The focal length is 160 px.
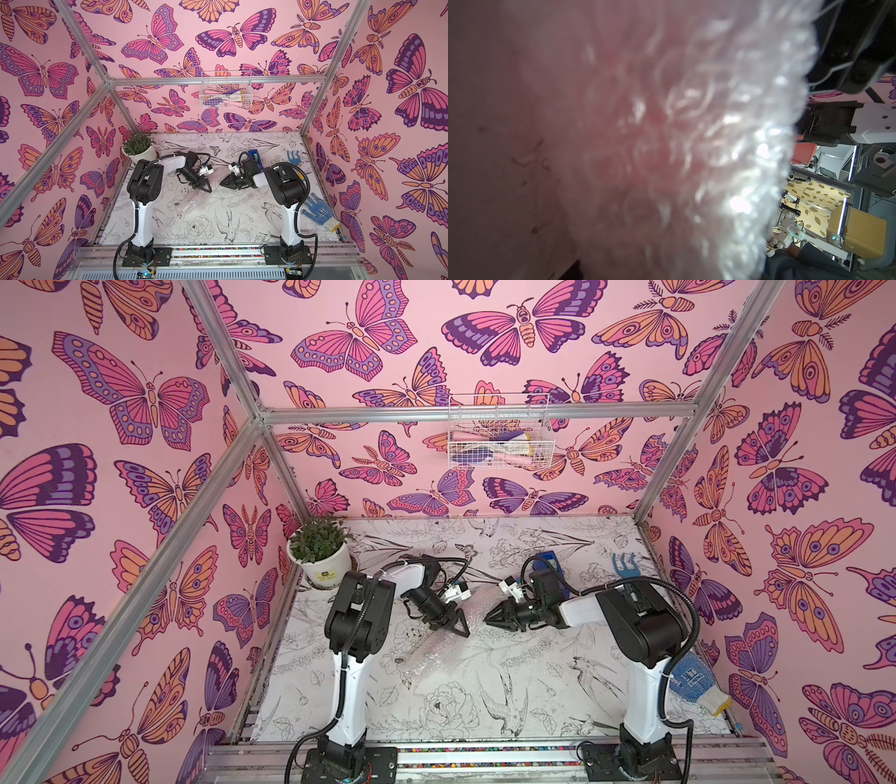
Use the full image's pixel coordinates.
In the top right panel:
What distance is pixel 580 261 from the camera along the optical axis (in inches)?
2.74

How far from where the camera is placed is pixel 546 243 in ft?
0.214

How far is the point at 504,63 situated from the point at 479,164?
0.028 meters

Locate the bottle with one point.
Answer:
[654,135]

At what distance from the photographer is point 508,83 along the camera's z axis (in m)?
0.045

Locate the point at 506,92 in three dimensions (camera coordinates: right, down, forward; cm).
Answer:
(-4.6, -1.2, 4.5)

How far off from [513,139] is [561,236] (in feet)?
0.149

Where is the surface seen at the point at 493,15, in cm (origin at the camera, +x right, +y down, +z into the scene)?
(-4.4, -2.9, 4.0)

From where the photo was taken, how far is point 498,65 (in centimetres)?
4.2

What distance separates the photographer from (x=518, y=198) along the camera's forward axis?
5.4cm

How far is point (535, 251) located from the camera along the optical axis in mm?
63

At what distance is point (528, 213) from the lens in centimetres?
5.8

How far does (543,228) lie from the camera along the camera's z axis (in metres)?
0.063
